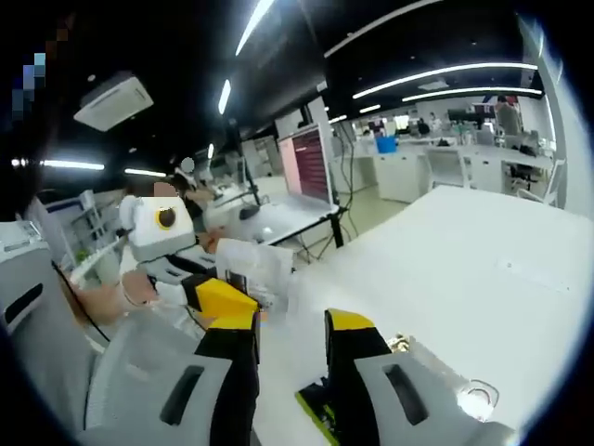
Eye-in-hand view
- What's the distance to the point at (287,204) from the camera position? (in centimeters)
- The camera is 72.5 cm from the point at (287,204).
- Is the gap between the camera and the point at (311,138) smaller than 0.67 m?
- yes
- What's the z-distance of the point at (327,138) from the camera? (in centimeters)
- I'd say 420.7 cm.
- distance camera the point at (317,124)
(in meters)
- Roughly 0.468 m from the viewpoint.
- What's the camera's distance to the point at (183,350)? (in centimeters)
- 33.1 cm from the camera.
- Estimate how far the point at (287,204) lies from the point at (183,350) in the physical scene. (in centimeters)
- roughly 58.3 cm
